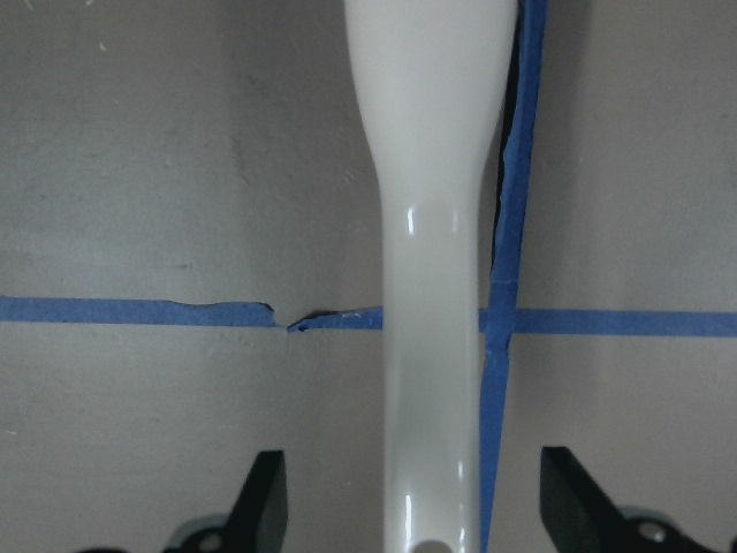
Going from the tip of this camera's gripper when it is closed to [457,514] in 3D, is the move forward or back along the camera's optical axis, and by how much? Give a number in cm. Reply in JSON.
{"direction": "back", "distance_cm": 3.0}

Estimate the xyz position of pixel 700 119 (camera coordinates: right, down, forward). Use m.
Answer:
(0.105, -0.051, 0.170)

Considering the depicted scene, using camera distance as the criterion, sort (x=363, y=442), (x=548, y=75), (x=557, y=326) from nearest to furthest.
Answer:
(x=548, y=75) < (x=557, y=326) < (x=363, y=442)

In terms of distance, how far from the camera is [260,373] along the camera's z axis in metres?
0.209

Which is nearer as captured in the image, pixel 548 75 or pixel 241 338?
pixel 548 75

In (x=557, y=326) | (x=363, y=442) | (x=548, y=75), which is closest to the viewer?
(x=548, y=75)

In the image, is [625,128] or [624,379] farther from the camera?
[624,379]

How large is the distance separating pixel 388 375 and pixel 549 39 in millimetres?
113

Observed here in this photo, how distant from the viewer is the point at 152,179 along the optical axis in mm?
183

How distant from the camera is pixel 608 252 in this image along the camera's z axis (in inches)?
7.33

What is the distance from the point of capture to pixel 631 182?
177 mm

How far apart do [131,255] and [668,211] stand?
0.617 ft

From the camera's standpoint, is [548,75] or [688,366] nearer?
[548,75]

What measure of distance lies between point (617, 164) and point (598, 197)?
1.2 cm

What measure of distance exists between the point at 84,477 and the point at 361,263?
0.155 m

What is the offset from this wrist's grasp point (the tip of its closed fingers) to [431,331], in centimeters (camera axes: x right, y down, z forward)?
(0.3, -4.5, -3.2)

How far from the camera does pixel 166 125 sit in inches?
6.96

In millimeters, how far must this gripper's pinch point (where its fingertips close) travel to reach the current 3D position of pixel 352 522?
90

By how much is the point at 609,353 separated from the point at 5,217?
8.89 inches

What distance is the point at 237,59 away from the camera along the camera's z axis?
16.9 centimetres

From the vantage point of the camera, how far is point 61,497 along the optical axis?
23.4 centimetres

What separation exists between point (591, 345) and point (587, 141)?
0.246ft

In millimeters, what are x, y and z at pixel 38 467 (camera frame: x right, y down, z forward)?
(-142, 81, 228)

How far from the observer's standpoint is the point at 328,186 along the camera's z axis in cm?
18.2

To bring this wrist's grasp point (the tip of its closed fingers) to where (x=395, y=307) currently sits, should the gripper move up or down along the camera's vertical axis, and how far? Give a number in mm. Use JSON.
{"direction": "up", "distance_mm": 51}

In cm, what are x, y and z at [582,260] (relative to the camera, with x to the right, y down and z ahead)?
(7.4, -0.6, 18.8)

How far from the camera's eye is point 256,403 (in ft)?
0.701
